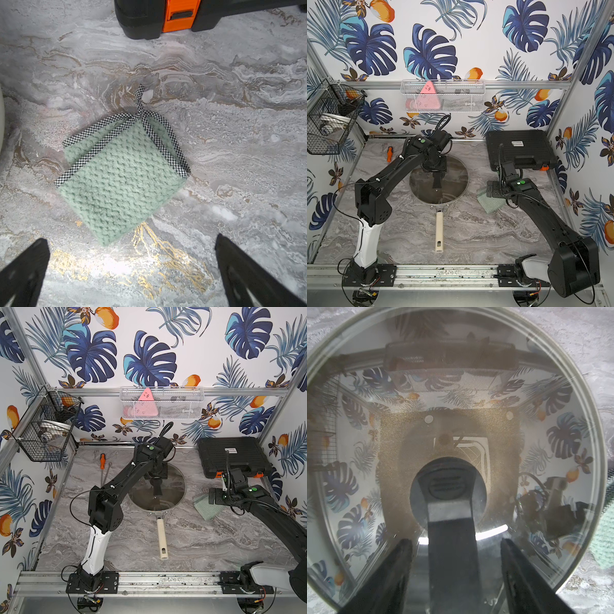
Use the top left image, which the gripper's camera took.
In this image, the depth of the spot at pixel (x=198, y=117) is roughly 24.2 centimeters.
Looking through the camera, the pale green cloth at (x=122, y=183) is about 21.5 centimeters away.
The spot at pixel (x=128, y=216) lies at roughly 21.2 centimeters from the camera.
